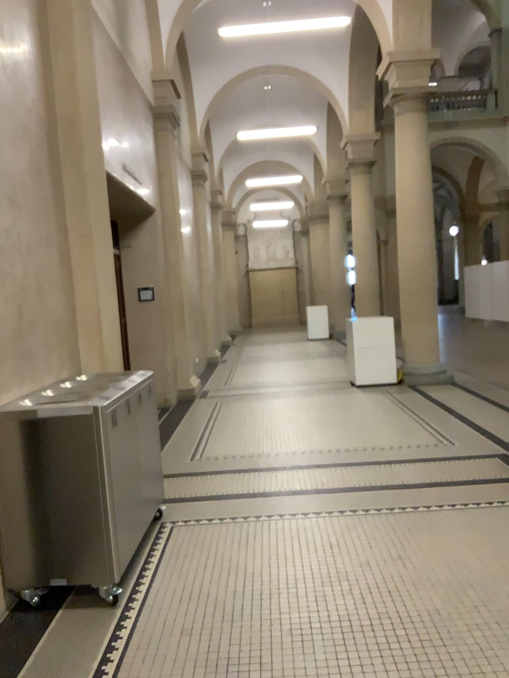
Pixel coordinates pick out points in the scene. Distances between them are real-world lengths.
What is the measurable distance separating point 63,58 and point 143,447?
2.83m

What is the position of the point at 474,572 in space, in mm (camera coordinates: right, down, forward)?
(1096, 1178, 2850)

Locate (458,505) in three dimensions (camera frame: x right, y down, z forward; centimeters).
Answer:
(132, 109, 369)

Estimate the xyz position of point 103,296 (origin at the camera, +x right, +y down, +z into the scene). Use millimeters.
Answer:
(-1159, -308, 4336)

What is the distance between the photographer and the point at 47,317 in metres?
3.58

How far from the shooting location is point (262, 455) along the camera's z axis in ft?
16.1

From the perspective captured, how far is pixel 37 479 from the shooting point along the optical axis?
2.78m

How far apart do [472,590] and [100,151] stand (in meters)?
3.93

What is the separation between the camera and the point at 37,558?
2.83m

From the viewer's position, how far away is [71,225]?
13.4 feet

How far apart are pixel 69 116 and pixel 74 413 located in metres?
2.47

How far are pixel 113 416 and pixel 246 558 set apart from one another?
109cm

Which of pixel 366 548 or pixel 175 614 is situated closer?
pixel 175 614

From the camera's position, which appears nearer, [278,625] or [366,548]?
[278,625]

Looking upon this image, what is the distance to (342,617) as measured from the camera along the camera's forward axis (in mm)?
2562

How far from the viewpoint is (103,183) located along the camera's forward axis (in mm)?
4520

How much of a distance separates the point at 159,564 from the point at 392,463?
2.11m

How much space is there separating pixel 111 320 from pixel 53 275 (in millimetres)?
776

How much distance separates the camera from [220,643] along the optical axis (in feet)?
8.04

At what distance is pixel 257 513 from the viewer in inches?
149
